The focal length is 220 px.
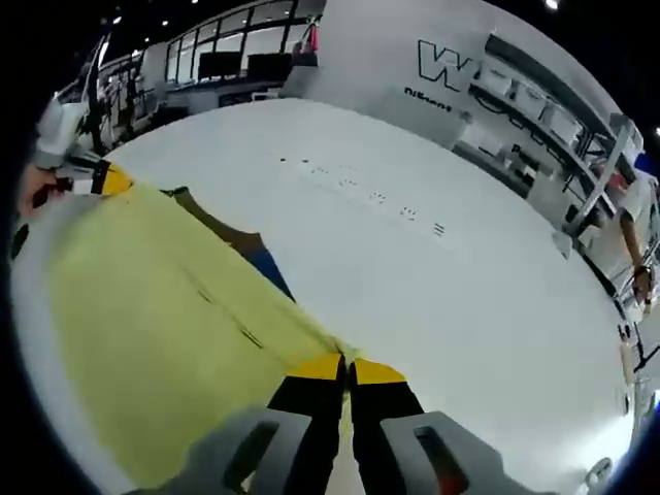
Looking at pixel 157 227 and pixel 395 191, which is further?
pixel 395 191

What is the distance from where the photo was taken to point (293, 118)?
479 millimetres

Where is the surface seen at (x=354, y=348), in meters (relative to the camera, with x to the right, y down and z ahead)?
(0.008, 0.057, 0.129)

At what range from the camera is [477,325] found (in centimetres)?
16.4

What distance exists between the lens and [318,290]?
0.511 feet

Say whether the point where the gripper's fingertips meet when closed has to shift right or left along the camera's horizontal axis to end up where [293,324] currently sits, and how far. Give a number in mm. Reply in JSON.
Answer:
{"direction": "left", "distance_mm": 41}

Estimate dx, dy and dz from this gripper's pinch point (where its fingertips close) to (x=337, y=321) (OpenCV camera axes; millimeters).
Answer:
(-14, -13, 15)

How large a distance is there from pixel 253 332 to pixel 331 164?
265 mm

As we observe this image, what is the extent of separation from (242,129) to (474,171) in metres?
0.665

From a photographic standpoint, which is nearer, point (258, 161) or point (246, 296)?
point (246, 296)

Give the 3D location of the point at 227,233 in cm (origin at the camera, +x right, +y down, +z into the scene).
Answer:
(-9.7, -2.1, 16.5)

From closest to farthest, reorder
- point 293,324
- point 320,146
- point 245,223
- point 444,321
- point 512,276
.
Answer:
point 293,324, point 444,321, point 245,223, point 512,276, point 320,146

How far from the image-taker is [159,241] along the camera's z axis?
0.133 meters

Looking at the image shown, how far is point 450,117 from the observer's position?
74.9cm

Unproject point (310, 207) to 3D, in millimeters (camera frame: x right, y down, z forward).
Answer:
(-32, -52, 219)

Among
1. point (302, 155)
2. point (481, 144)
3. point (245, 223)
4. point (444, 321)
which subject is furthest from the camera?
point (481, 144)

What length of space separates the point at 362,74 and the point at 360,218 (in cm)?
246.5

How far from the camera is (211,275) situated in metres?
0.130

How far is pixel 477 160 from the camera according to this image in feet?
4.616

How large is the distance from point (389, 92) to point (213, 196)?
108.1 cm

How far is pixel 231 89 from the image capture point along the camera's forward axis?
133.7 centimetres

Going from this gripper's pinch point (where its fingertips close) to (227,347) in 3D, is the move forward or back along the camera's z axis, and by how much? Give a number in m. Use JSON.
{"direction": "back", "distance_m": 0.023}

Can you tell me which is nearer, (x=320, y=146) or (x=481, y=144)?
(x=320, y=146)

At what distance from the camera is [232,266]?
13.8cm

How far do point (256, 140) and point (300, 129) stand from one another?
4.93 inches

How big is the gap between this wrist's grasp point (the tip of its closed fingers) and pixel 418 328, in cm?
5.2

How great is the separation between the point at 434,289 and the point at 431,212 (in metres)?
0.135
